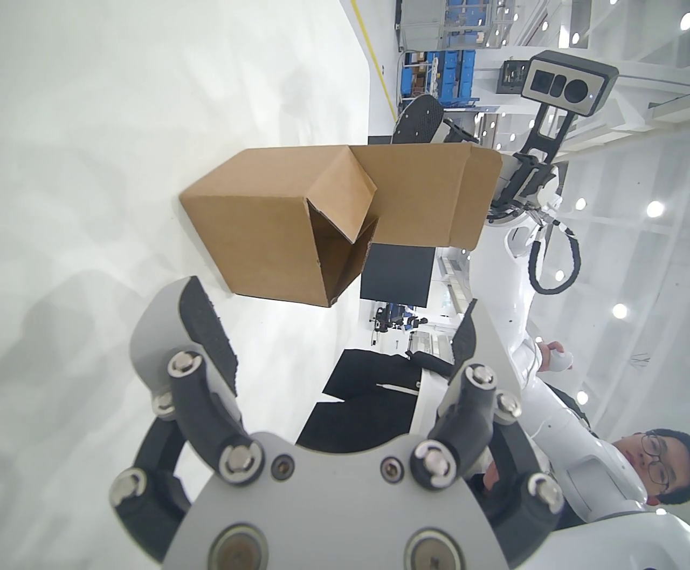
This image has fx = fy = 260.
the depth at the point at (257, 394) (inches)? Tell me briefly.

Close to 9.8 inches.

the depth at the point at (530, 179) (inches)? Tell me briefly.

Close to 7.7 inches.

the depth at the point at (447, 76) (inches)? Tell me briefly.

Close to 228.9 inches.

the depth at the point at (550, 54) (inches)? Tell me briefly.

Close to 7.7 inches.

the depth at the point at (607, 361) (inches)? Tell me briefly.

Close to 195.9 inches.

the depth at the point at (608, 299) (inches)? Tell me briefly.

Close to 196.3 inches.

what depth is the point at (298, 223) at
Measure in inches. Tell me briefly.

I'd estimate 5.3 inches.

